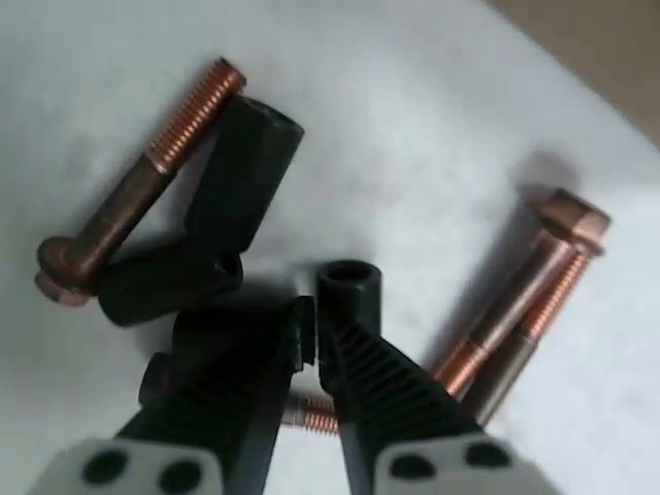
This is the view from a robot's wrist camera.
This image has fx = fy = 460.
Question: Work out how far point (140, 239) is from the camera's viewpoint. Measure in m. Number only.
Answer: 0.125

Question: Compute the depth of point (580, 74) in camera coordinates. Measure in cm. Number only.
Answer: 10.8

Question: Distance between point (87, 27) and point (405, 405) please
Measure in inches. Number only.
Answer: 4.3

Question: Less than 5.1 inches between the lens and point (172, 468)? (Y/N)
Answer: Y

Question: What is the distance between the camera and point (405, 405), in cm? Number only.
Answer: 9.2

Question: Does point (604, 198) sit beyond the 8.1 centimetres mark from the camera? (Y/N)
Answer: Y

